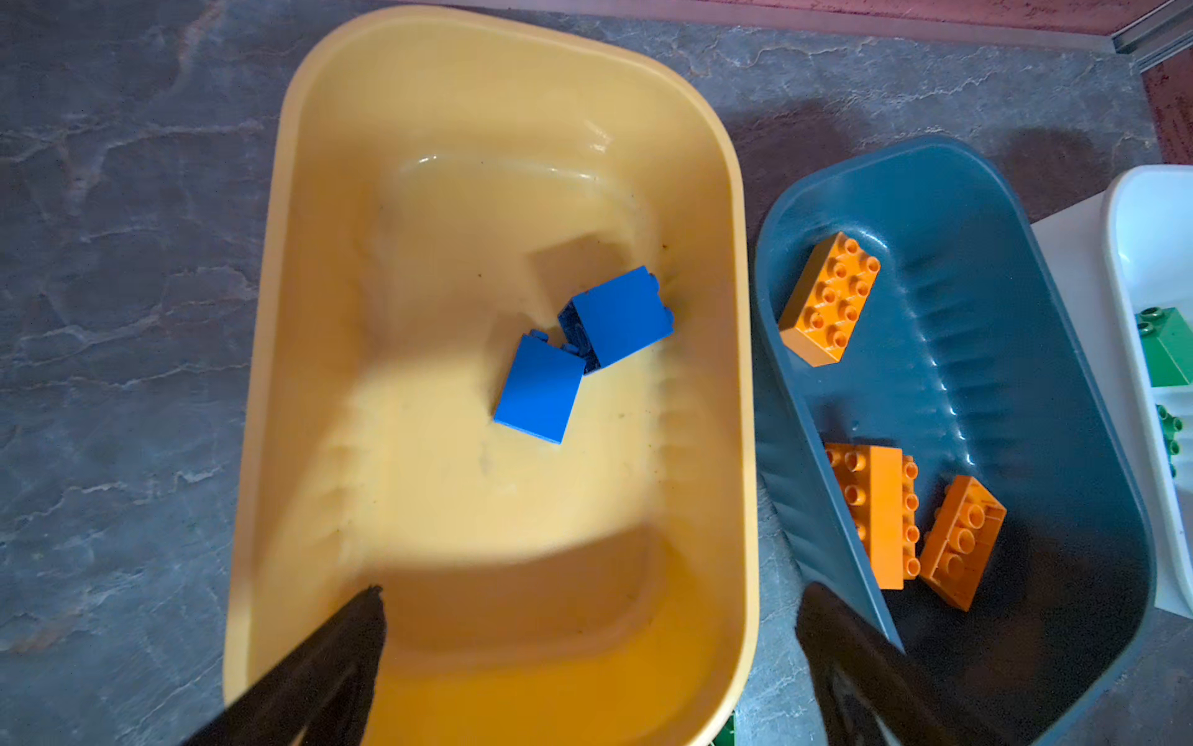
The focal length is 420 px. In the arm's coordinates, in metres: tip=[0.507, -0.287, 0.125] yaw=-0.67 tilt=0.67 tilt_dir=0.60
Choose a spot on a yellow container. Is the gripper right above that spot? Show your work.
Yellow container: at (291, 324)
Spot straight below the gripper: (535, 527)
Error right in the image ≈ -0.084 m
Error up in the image ≈ 0.070 m
Image right, in the arm's axes = (cos(yaw), sin(yaw)) = (cos(-0.67), sin(-0.67)) = (0.784, -0.621)
Image up, in the arm's axes = (-sin(yaw), cos(yaw)) = (0.621, 0.784)
Move = error right × image right + error up × image up = -0.084 × (0.784, -0.621) + 0.070 × (0.621, 0.784) = (-0.022, 0.107) m
Target = tip + move = (0.507, -0.287) + (-0.022, 0.107) = (0.485, -0.180) m
Length of the move = √((-0.022)² + 0.107²) = 0.109 m
Lined up (within 0.02 m)? 0.109 ≥ 0.02, so no
